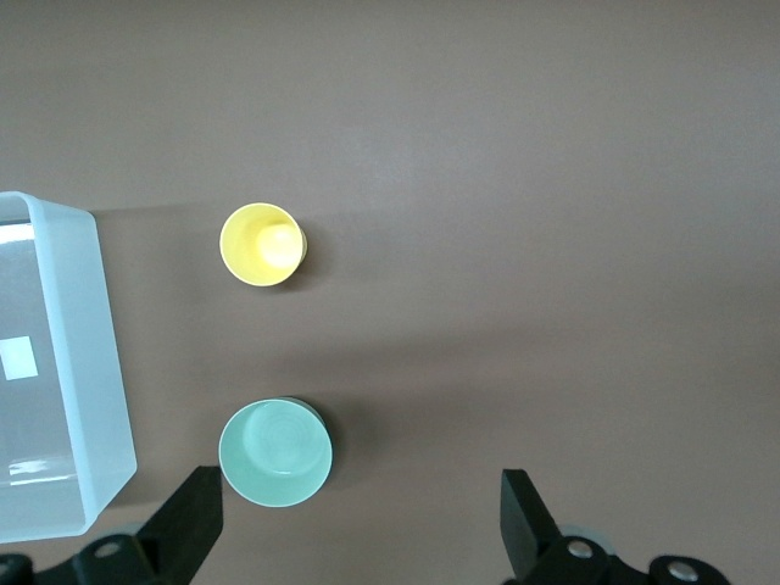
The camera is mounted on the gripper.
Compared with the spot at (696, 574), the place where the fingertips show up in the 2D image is higher.
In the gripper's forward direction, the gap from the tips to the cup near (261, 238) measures 0.36 m.
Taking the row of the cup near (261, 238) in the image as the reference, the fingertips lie below it.
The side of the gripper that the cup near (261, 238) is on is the left.
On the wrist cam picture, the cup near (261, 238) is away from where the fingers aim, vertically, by 0.10 m up.
